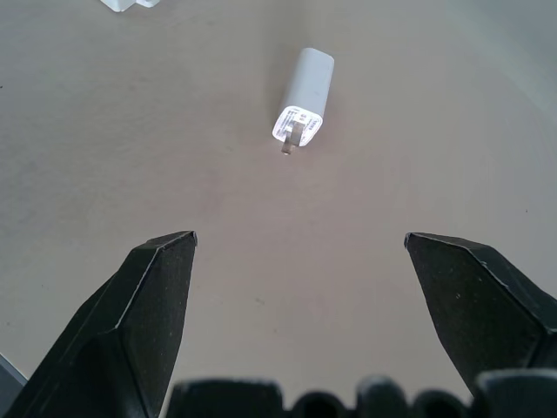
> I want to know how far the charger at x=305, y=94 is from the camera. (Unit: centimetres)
19.9cm
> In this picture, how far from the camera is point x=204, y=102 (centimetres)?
22.0cm
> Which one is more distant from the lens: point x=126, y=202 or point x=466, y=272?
point x=126, y=202
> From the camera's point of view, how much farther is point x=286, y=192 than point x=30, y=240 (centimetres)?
5.2cm
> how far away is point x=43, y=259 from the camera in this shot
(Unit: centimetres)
16.7cm
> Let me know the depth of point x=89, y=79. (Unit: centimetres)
20.1cm
